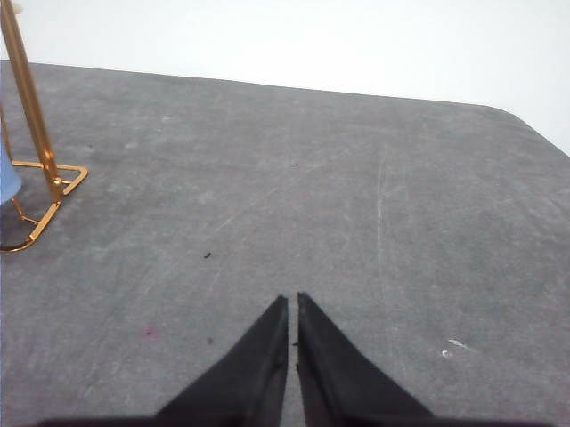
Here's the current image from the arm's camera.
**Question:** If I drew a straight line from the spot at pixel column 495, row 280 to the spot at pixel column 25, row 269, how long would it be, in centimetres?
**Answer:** Approximately 34.5cm

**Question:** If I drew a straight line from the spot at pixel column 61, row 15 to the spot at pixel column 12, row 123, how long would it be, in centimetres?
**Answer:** Approximately 25.9cm

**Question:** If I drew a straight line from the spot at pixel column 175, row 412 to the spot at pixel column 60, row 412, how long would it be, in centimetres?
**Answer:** Approximately 17.6cm

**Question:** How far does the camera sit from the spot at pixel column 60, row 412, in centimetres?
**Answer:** Approximately 20.0cm

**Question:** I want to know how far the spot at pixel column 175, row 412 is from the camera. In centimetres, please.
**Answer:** Approximately 6.7cm

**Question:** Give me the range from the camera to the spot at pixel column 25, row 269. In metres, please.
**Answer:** Approximately 0.277m

